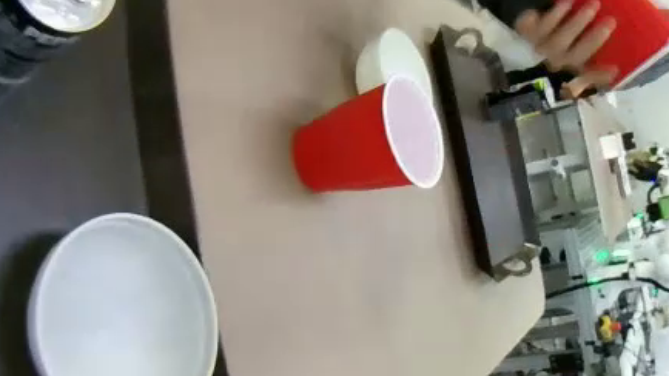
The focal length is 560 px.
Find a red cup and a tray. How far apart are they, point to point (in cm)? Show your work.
Red cup: pixel (378, 141), depth ≈ 42.0 cm
Tray: pixel (84, 145), depth ≈ 30.2 cm
Offset across the image ≈ 17.7 cm
Depth offset = 42.0 - 30.2 = 11.8 cm
Total distance = √(offset across the image² + depth offset²) = √(17.7² + 11.8²) = 21.3 cm
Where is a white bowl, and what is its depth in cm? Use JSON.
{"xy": [122, 310], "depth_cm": 29.9}
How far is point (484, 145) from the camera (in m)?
0.878
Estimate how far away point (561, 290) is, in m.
2.444
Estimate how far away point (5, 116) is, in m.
0.253
